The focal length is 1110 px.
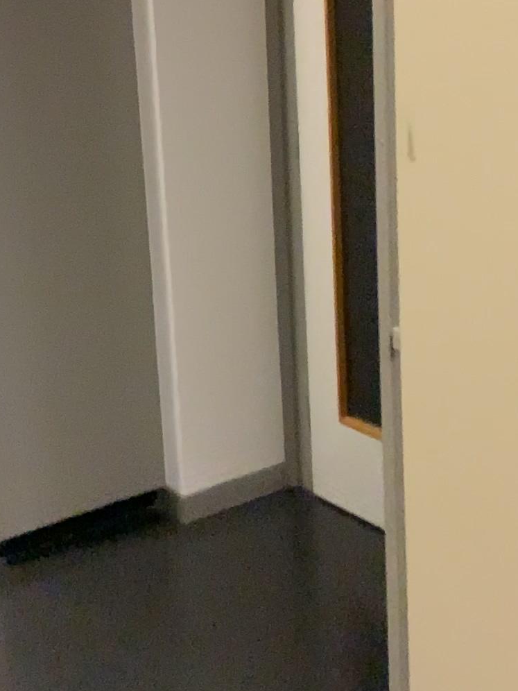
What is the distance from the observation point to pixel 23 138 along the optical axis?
2.81 metres

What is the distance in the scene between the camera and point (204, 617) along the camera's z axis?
2.77 m

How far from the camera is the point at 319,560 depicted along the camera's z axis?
3.03m

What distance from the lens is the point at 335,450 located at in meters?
3.24

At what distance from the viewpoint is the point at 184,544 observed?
3149mm

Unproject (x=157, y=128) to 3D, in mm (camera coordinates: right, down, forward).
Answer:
(-275, -593, 2993)

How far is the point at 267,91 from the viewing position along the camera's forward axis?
3120 mm

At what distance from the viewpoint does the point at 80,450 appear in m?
3.15

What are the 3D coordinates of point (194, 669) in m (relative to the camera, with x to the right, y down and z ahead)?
(-0.15, 0.72, 2.56)

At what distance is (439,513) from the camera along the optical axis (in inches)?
61.0

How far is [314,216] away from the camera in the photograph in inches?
124
